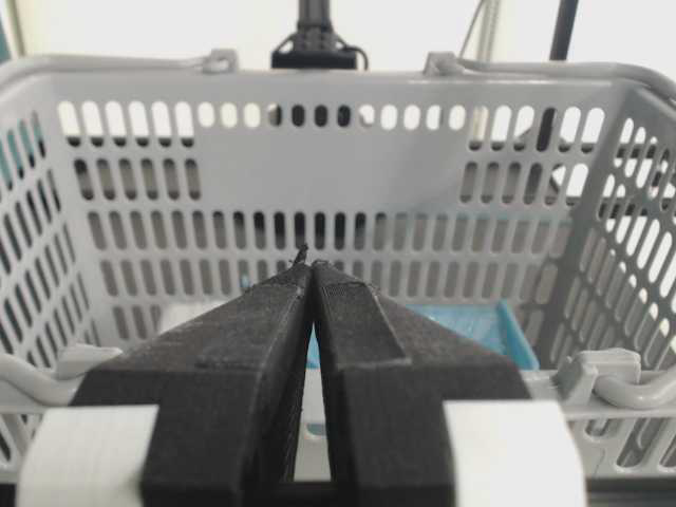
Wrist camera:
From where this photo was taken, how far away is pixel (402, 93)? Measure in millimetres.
It's about 402 mm away.
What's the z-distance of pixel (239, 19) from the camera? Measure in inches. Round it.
It's roughly 44 in from the lens.
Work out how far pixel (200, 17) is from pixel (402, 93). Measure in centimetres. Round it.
I get 81 cm.
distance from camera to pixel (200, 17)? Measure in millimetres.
I'd estimate 1117 mm.
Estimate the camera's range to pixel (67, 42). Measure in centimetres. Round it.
115 cm.
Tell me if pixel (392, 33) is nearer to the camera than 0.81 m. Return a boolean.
false
